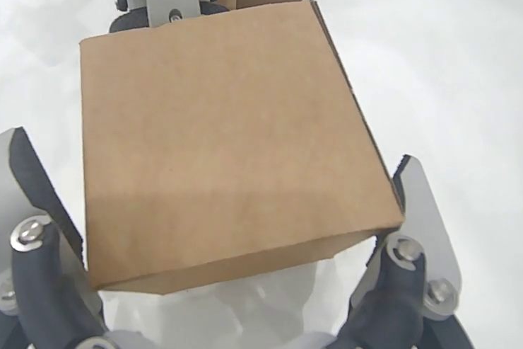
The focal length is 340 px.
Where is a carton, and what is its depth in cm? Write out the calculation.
Pixel: (220, 156)
Opposite edges: (83, 160), (355, 100)
Size in the image = sqrt((355 - 83)^2 + (160 - 100)^2) = 279 px
Physical size: about 8.3 cm
Distance = focal length * physical size / size in the image = 340 * 8.3 / 279 = 10.1 cm
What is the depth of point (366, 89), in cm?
19.4
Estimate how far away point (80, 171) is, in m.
0.180
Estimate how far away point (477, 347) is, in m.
0.137
